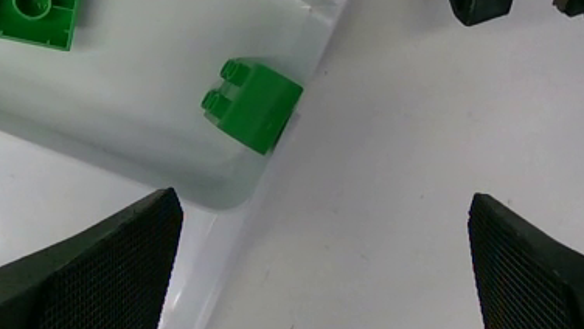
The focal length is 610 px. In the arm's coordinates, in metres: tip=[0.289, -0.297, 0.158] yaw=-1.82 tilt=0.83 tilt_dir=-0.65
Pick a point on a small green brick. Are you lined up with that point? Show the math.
Small green brick: at (252, 101)
Spot straight below the gripper: (227, 139)
Error right in the image ≈ 0.011 m
Error up in the image ≈ 0.015 m
Image right, in the arm's axes = (cos(yaw), sin(yaw)) = (cos(-1.82), sin(-1.82)) = (-0.247, -0.969)
Image up, in the arm's axes = (-sin(yaw), cos(yaw)) = (0.969, -0.247)
Move = error right × image right + error up × image up = 0.011 × (-0.247, -0.969) + 0.015 × (0.969, -0.247) = (0.012, -0.014) m
New position = tip + move = (0.289, -0.297) + (0.012, -0.014) = (0.301, -0.311) m
Distance to move = √(0.012² + (-0.014)²) = 0.018 m
Lined up (within 0.02 m)? 0.018 < 0.02, so yes
